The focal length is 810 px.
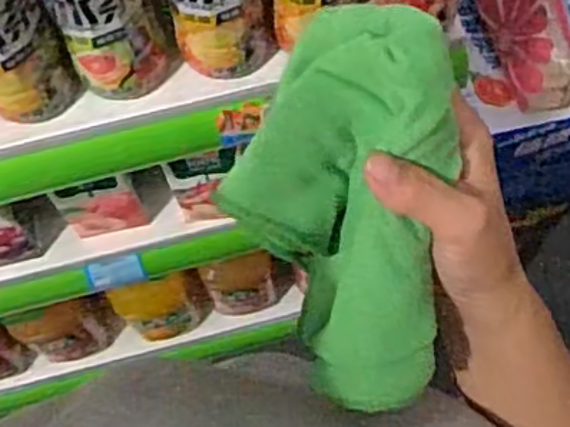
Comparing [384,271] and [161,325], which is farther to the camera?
[161,325]

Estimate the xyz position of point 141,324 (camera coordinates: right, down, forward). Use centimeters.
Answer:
(-23.0, 17.7, 129.9)

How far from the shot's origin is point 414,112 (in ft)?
1.018

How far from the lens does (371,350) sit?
0.352 metres

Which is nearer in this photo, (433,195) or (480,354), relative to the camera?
(433,195)

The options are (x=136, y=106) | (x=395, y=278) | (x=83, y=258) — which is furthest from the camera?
(x=83, y=258)

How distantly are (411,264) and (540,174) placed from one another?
0.810 meters

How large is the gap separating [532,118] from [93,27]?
1.741ft

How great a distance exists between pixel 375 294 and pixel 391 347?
2.4 cm

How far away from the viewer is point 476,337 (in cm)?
39.2

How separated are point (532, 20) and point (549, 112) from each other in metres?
0.107

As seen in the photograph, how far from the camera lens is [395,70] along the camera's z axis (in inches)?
11.86

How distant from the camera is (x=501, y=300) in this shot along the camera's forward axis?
0.365m

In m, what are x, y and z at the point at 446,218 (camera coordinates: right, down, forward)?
(0.065, 0.002, 0.324)

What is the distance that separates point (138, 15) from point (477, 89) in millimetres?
469

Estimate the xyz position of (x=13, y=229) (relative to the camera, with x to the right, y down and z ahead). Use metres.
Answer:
(-0.329, 0.020, 0.990)

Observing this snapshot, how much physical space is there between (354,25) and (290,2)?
37.1 centimetres

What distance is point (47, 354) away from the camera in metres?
1.347

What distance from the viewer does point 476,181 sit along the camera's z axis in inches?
13.84

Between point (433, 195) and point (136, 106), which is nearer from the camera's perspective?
point (433, 195)

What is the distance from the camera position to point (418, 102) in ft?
1.009

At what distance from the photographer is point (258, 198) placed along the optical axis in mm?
348

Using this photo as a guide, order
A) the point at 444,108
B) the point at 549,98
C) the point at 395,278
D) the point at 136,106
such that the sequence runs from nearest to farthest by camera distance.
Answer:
the point at 444,108, the point at 395,278, the point at 136,106, the point at 549,98
